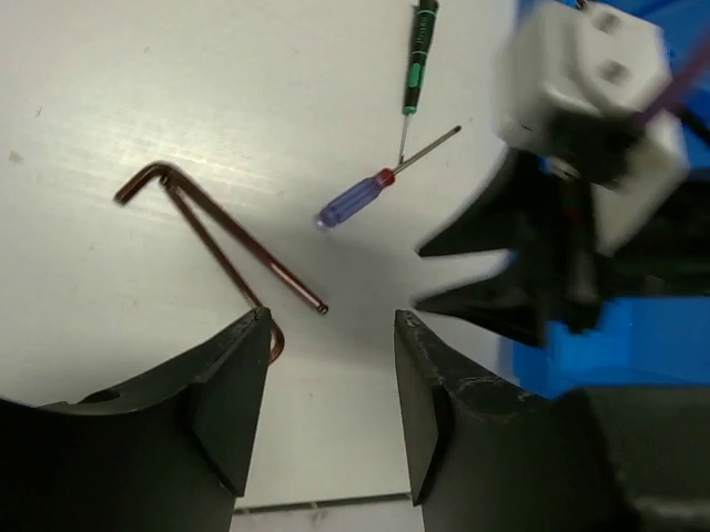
Between the spot at (589, 229) and the spot at (51, 112), the greater distance from the camera belongs to the spot at (51, 112).
From the viewpoint of this photo, the spot at (678, 47) is 508 mm away.
From the lens, the spot at (341, 208) is about 332 mm away.
A string stretched from the spot at (83, 222) to the spot at (160, 497) would measure 238 mm.
The depth of the spot at (273, 225) is 315 mm.
The distance between the lens and the spot at (160, 497) is 69 mm.
Relative to the camera, the spot at (83, 222) sits at a depth of 259 mm.
